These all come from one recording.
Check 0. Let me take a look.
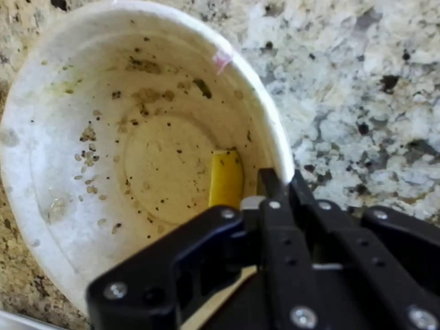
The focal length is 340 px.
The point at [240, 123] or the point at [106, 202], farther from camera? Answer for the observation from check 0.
The point at [106, 202] is the farther one.

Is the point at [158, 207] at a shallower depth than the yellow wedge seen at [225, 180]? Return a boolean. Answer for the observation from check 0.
False

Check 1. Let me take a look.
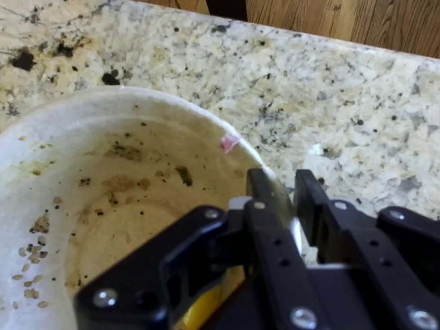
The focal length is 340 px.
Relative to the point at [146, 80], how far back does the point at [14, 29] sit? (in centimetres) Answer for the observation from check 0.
7.2 centimeters more distance.

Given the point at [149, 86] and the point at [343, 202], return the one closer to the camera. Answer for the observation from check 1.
The point at [343, 202], I think.

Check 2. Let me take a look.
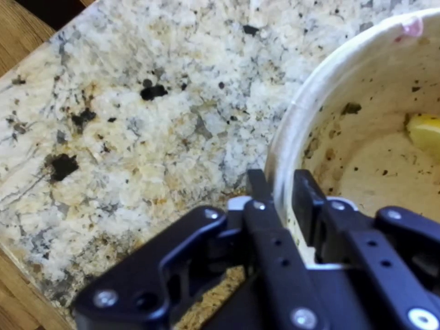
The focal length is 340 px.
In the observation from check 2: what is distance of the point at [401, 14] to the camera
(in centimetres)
22.8 centimeters or so.

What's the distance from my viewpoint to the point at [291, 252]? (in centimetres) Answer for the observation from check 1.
Depth: 9.3 centimeters.

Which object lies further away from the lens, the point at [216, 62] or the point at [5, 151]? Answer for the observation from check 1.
It would be the point at [216, 62].

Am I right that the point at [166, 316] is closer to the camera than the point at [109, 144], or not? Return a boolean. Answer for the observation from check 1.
True

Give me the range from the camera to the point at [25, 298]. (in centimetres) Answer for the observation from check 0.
The depth is 37.9 centimeters.

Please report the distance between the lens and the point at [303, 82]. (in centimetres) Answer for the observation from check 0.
That's 20.6 centimeters.

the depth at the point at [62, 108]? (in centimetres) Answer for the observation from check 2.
22.3 centimeters or so.

